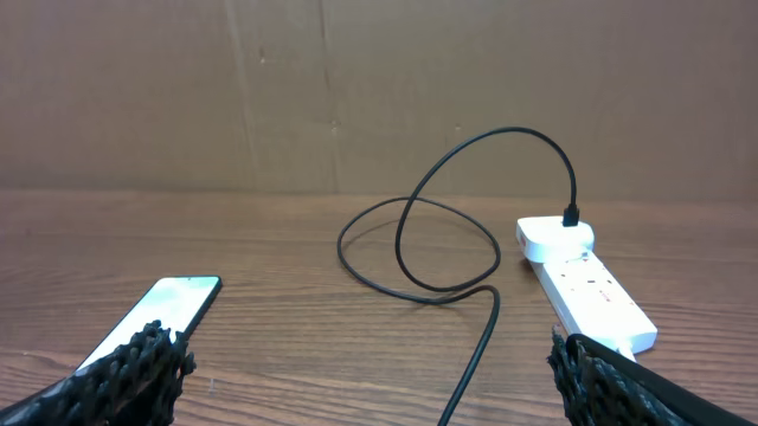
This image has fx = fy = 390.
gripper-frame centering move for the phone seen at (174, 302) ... left: 21 centimeters; down: 18 centimeters
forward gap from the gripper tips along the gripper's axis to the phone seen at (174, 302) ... 24 centimeters
